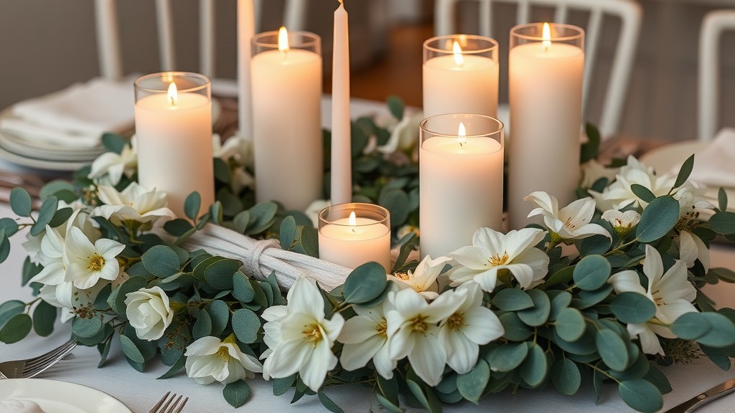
Is the width of the glass votive holder at pixel (176, 137) above 11 cm? Yes or no?
No.
How long do you think the glass votive holder at pixel (176, 137) is (cm)? Number only.
14.5
The clear glass cylinder at pixel (459, 180), the white pillar candle at pixel (543, 115): bigger?
white pillar candle
What width must the gripper clear to close on the small votive candle at pixel (355, 234) (cm)? Number only.
6.4
How long is the white flower at pixel (301, 336) in actual size (cm)? Number only.
8.6
What width must the gripper clear to close on the clear glass cylinder at pixel (459, 180) (cm)? Number only.
7.5
